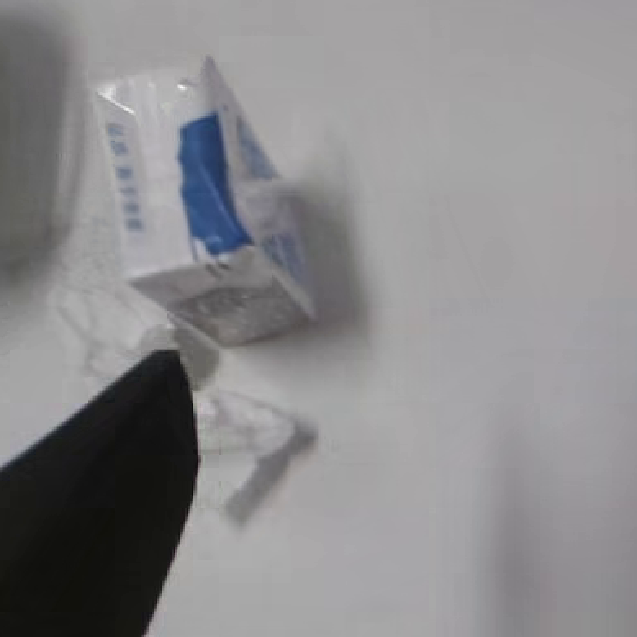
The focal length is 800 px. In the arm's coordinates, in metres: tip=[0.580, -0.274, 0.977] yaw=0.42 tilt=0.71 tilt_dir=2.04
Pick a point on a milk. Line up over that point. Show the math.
Milk: pixel (202, 200)
Spot straight below the gripper: (436, 450)
Gap right in the image ≈ -0.063 m
Gap up in the image ≈ 0.064 m
Image right, in the arm's axes = (cos(yaw), sin(yaw)) = (cos(0.42), sin(0.42)) = (0.913, 0.408)
Image up, in the arm's axes = (-sin(yaw), cos(yaw)) = (-0.408, 0.913)
Move = gap right * image right + gap up * image up = -0.063 * (0.913, 0.408) + 0.064 * (-0.408, 0.913) = (-0.084, 0.033) m
Target = tip + move = (0.580, -0.274) + (-0.084, 0.033) = (0.496, -0.241) m
Distance to move = sqrt((-0.084)^2 + 0.033^2) = 0.090 m
Lined up already (within 0.02 m)? 0.090 >= 0.02, so no
